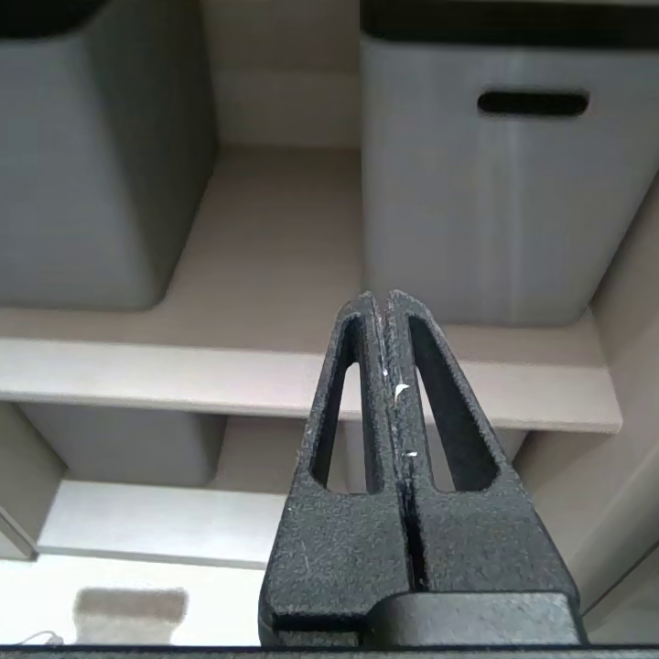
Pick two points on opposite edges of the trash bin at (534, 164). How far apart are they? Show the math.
Physical span ~ 22.9 cm
Edge pixels: (363, 160), (658, 167)
Span in the image = sqrt((658 - 363)**2 + (167 - 160)**2) = 295 px
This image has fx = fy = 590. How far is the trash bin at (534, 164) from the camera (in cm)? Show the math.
Depth = focal length * physical span / span in the image = 590 * 22.9 / 295 = 45.8 cm
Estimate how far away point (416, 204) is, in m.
0.495
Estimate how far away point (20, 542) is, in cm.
83.5
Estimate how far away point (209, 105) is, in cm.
76.6
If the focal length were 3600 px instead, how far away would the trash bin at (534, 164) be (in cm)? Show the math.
Depth = focal length * physical span / span in the image = 3600 * 22.9 / 295 = 279.5 cm
